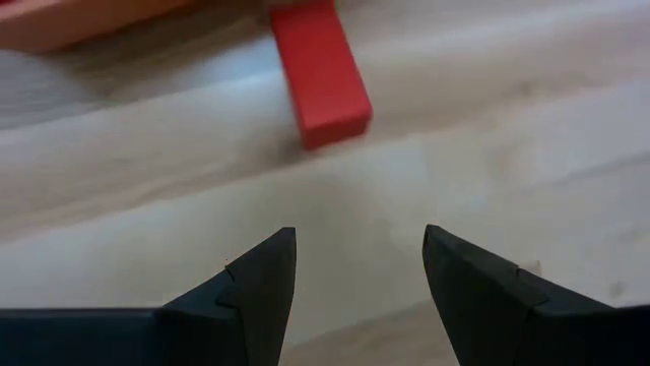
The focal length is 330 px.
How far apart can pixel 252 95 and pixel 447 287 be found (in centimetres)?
11.4

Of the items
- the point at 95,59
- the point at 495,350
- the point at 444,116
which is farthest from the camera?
the point at 444,116

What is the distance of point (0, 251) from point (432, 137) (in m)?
0.20

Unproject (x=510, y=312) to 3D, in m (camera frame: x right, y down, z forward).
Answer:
(0.035, 0.024, 0.063)

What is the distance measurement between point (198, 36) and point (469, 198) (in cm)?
15.5

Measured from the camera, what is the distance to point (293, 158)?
0.16 m

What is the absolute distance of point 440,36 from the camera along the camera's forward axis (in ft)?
0.53

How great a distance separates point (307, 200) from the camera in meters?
0.16

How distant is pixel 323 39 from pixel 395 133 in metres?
0.06

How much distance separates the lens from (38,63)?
133 mm

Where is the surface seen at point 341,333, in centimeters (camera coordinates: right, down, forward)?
(0.7, 7.8, 17.4)

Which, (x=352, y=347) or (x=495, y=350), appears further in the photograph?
(x=352, y=347)

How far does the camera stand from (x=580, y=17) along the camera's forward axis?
0.17m

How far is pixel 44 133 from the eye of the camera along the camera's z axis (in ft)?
0.45

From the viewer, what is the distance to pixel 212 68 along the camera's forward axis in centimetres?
14.5

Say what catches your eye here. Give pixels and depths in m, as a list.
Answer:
- red block (320, 70): 0.138 m

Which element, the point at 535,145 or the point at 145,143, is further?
the point at 535,145

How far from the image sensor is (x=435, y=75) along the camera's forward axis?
164 mm
